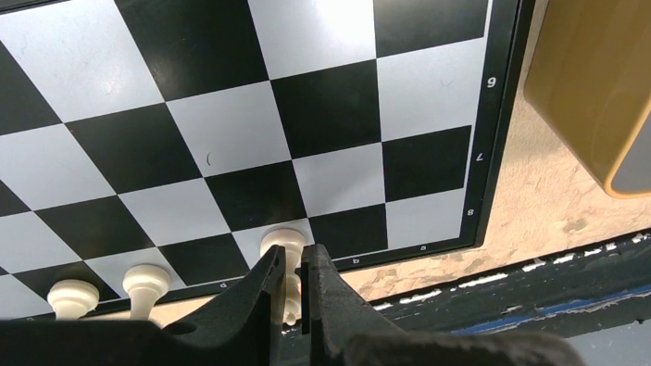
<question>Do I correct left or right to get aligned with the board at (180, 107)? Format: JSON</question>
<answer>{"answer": "left"}</answer>
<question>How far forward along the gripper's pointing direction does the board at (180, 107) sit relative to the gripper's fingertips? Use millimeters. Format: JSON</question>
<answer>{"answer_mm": 15}</answer>
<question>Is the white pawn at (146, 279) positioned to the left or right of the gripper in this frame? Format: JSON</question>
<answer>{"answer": "left"}</answer>
